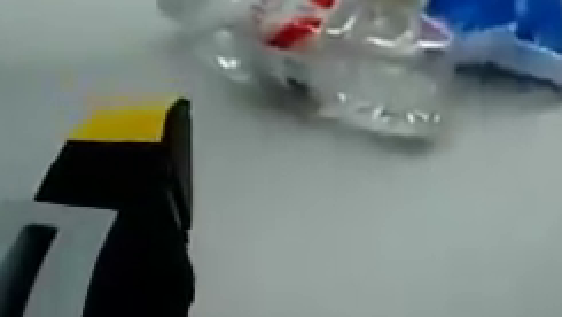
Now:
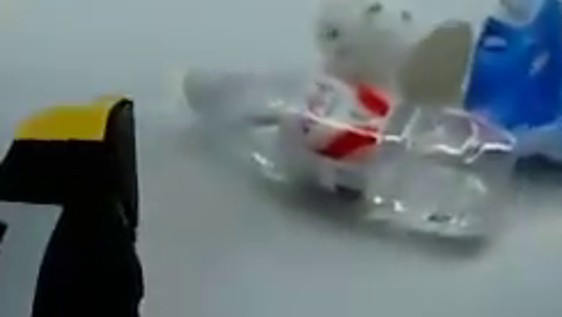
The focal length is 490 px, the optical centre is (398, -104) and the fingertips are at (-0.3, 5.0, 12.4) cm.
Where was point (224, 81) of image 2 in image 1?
out of view
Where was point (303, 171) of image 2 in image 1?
[258, 65]
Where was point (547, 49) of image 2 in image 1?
out of view
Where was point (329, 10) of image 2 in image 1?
out of view
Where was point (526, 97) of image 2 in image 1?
[487, 9]
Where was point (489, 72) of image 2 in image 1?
out of view
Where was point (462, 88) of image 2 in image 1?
out of view
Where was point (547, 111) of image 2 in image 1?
[502, 20]
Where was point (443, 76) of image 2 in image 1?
out of view
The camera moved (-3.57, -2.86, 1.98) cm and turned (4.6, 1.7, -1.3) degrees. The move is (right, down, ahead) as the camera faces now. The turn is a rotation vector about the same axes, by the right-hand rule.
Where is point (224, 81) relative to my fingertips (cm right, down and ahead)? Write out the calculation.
Same point in image 1: out of view, so can't triangulate
Estimated depth: about 23.9 cm
Right of the camera: about -9.4 cm
Down from the camera: about 10.0 cm
Offset = (right, down, depth) - fingertips = (-9.4, 10.0, 23.9) - (-0.3, 5.0, 12.4) = (-9.1, 5.0, 11.5) cm
If I closed now, would that point be between the fingertips? no
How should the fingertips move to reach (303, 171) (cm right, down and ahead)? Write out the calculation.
Same point in image 1: (258, 65)
Lens distortion: large, but it mostly cancels out here
Without the rotation = (258, 65) rotated by (-4.6, -1.7, 1.3) degrees = (233, 109)
Disparity in x = 233 - 303 = -70 px
Pixels from centre = 233 - 398 = -165 px
Depth = (focal length * move right - pixels from centre * move ahead) / disparity = (490 * (-3.57) - (-165) * 1.98) / (-70) = (-1749.3 - (-326.7)) / (-70) = -1422.6 / (-70) = 20.3 cm
Right of the camera: about -4.5 cm
Down from the camera: about 13.0 cm
Offset = (right, down, depth) - fingertips = (-4.5, 13.0, 20.3) - (-0.3, 5.0, 12.4) = (-4.2, 8.0, 7.9) cm
If I closed now, would that point be between the fingertips? no
